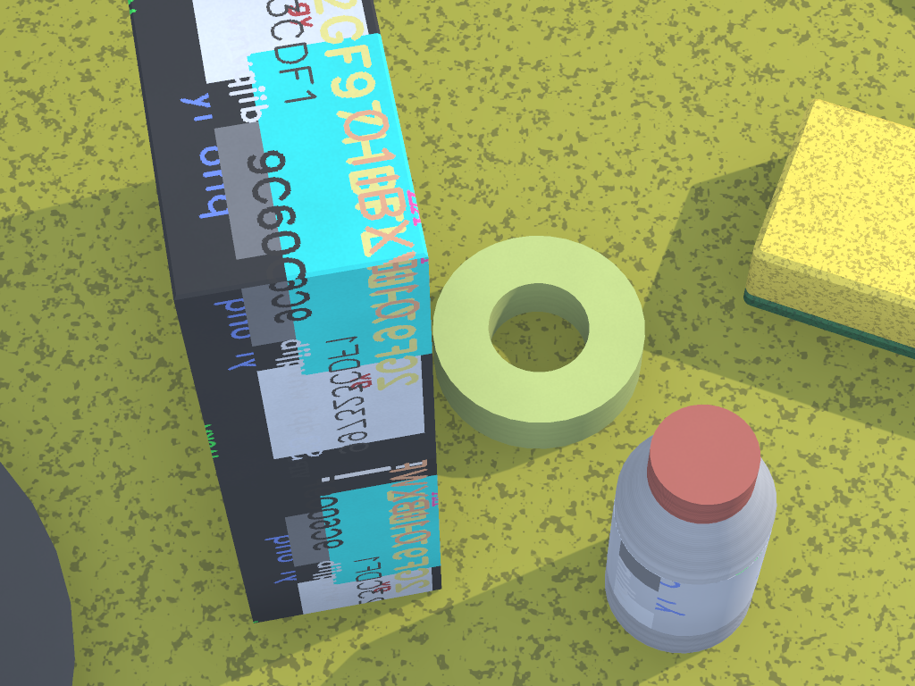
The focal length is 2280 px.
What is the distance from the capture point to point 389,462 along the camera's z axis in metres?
0.611

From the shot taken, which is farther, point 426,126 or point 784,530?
point 426,126

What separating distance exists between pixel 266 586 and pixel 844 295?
0.203 metres

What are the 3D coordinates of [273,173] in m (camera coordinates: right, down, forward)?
(-0.043, -0.039, 0.528)

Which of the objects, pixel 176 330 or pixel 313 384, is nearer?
pixel 313 384

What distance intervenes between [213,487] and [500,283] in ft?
0.367

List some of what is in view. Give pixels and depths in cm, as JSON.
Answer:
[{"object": "bottle", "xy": [689, 531], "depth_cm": 62.4}]

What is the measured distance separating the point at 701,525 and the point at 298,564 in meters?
0.120

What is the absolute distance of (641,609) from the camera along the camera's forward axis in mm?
669

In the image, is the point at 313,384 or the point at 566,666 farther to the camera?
the point at 566,666

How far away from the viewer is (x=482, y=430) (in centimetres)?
72.2

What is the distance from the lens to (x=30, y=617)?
0.681 m

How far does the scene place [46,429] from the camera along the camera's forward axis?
726 mm

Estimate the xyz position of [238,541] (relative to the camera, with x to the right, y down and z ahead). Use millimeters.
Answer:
(-61, 56, 638)

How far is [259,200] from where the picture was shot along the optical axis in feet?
1.720

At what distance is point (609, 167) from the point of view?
770 mm

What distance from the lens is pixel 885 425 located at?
0.724m

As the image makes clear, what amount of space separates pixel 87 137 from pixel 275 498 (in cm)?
21.1
